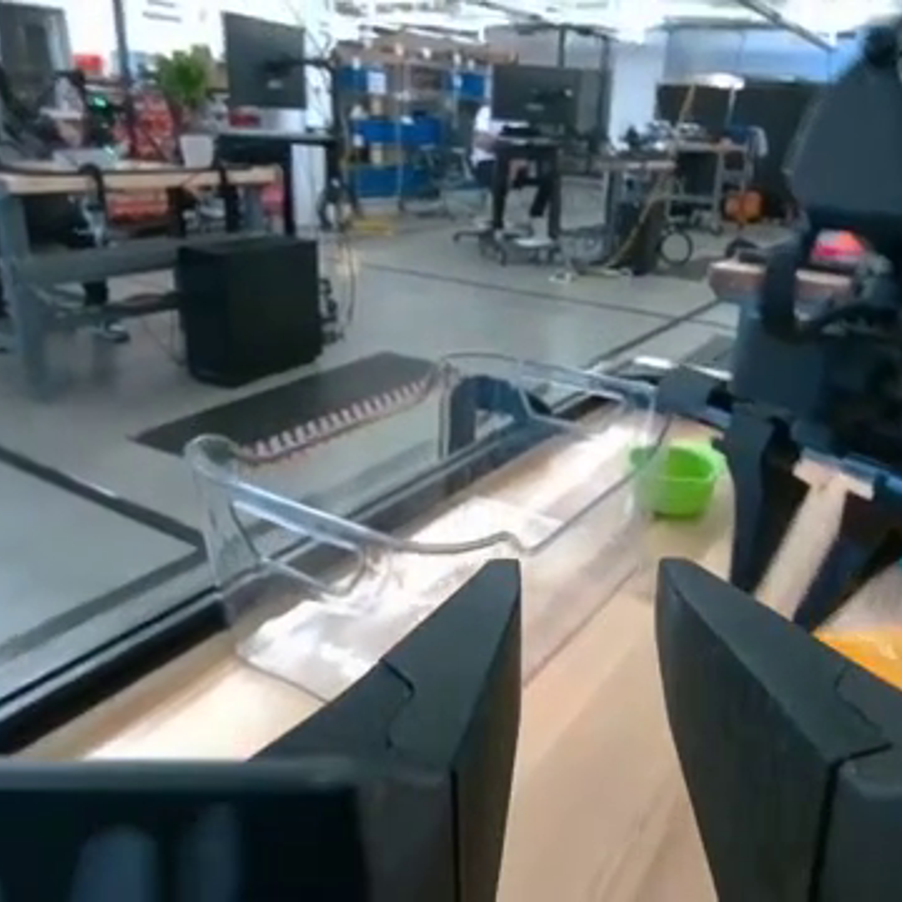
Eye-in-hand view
Please say if the basket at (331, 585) is on the left or right of the tool.
Left
The basket — how far ahead of the fingertips along the approach axis in mm?
About 218 millimetres
